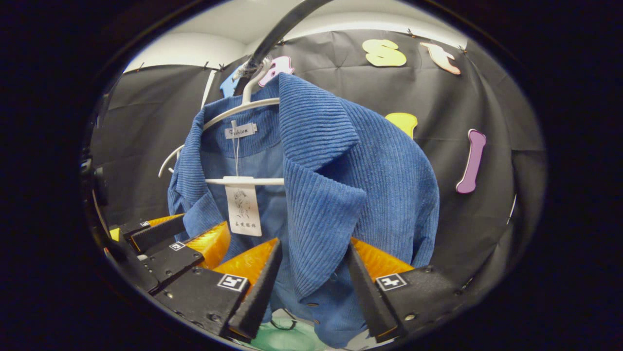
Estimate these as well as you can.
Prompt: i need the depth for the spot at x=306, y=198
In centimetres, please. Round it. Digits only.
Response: 11

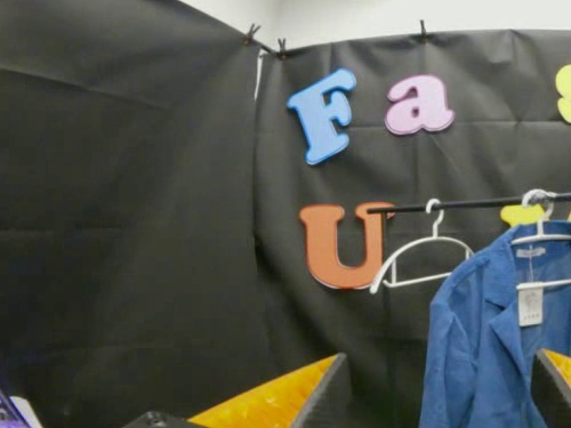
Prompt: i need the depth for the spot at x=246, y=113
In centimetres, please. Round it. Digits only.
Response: 120

